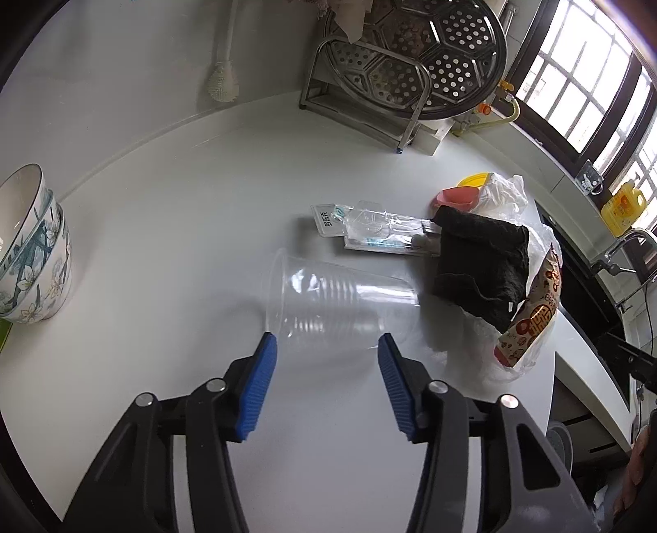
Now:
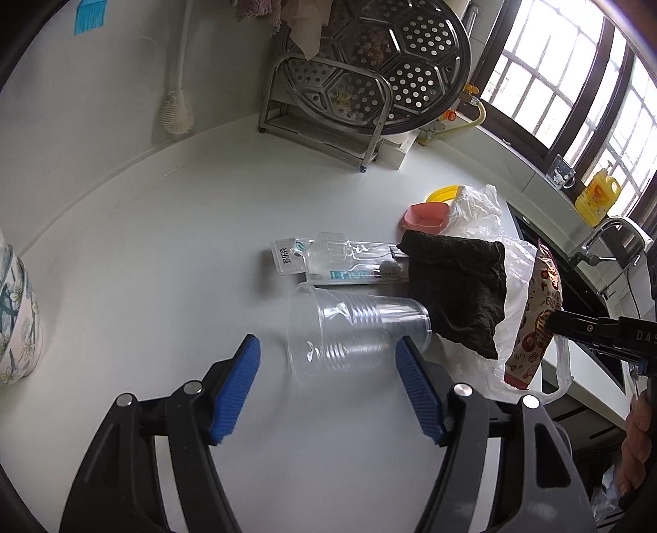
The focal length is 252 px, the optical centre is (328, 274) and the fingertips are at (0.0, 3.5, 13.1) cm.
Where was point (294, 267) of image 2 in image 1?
[335, 230]
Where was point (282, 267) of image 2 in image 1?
[323, 229]
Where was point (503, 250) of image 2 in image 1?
[528, 235]
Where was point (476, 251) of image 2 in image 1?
[504, 231]
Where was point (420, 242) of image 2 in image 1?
[454, 218]
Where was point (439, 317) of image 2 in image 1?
[466, 287]
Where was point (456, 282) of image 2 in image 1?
[485, 258]
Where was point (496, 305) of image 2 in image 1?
[519, 283]
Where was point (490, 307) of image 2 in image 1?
[515, 283]
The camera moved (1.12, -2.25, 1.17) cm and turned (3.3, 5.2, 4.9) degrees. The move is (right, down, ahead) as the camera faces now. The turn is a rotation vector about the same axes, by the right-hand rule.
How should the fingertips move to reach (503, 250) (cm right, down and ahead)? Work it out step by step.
In image 1: (528, 235)
Lens distortion: too large to triangulate
Estimated depth: about 19.5 cm
Right of the camera: about 16.5 cm
Down from the camera: about -2.3 cm
From the fingertips = (right, down, depth) - fingertips = (16.5, -2.3, 19.5) - (0.0, 3.5, 13.1) = (16.5, -5.8, 6.4) cm
Between the fingers? no
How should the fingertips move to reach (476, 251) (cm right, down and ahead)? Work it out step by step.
In image 1: (504, 231)
Lens distortion: too large to triangulate
Estimated depth: about 20.3 cm
Right of the camera: about 13.6 cm
Down from the camera: about -2.1 cm
From the fingertips = (right, down, depth) - fingertips = (13.6, -2.1, 20.3) - (0.0, 3.5, 13.1) = (13.6, -5.6, 7.2) cm
Between the fingers? no
